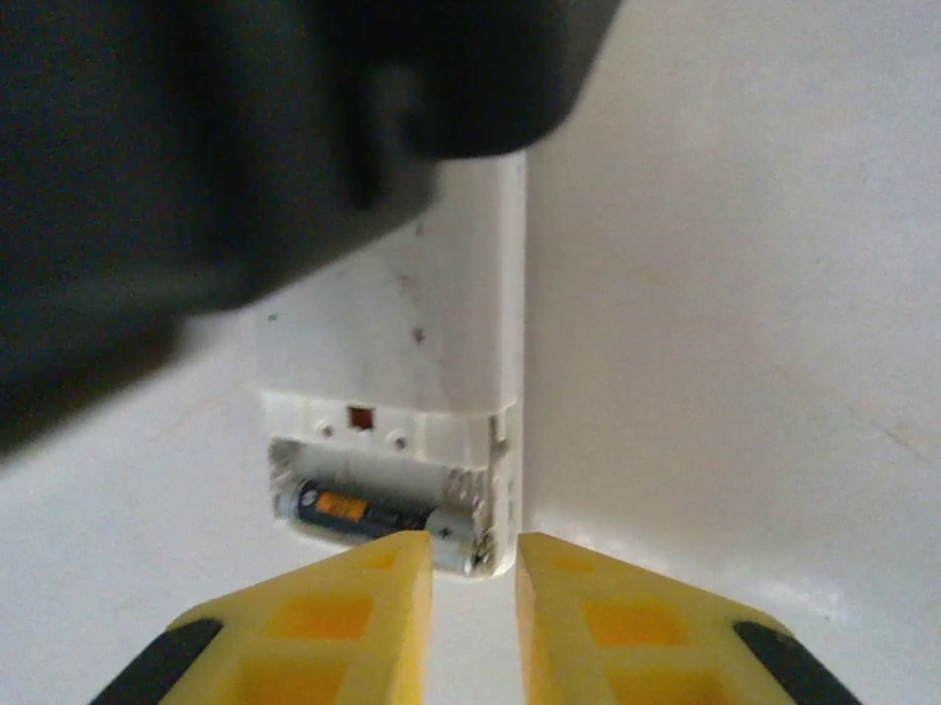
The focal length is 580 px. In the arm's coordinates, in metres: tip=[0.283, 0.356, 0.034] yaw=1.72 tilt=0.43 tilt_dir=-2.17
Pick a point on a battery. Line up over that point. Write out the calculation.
Battery: at (368, 516)
Spot straight below the gripper: (496, 526)
Gap right in the picture ≈ -0.028 m
Gap up in the picture ≈ -0.003 m
Picture right, in the arm's axes = (cos(yaw), sin(yaw)) = (cos(1.72), sin(1.72)) = (-0.149, 0.989)
Picture up, in the arm's axes = (-sin(yaw), cos(yaw)) = (-0.989, -0.149)
Move = gap right · picture right + gap up · picture up = -0.028 · (-0.149, 0.989) + (-0.003) · (-0.989, -0.149) = (0.007, -0.027) m
New position = tip + move = (0.283, 0.356) + (0.007, -0.027) = (0.290, 0.329) m
Distance to move = √(0.007² + (-0.027)²) = 0.028 m
Lined up already (within 0.02 m)? 0.028 ≥ 0.02, so no
